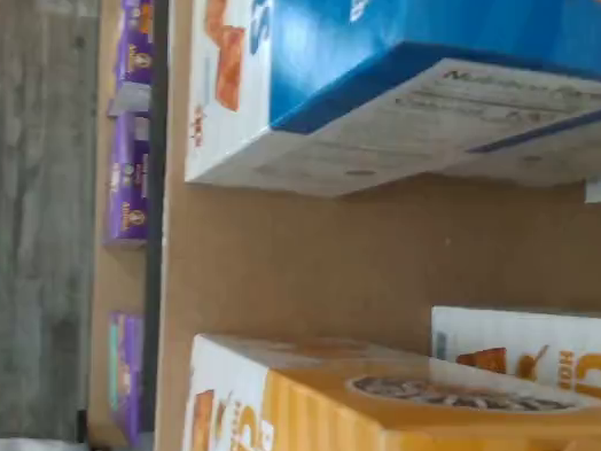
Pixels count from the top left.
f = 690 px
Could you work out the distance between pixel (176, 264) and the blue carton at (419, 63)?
The Euclidean distance from pixel (176, 264) to the blue carton at (419, 63) measures 20.4 cm.
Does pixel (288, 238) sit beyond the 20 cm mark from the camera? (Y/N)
Y.
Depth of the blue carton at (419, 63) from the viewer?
From the viewpoint of this photo, the blue carton at (419, 63) is 12.8 cm away.
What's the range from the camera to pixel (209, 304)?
From the viewpoint of this photo, pixel (209, 304) is 31.5 cm away.
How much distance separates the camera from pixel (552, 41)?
Measured from the camera, pixel (552, 41) is 12.3 cm away.
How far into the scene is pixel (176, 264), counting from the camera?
In camera coordinates, pixel (176, 264) has a depth of 31.1 cm.
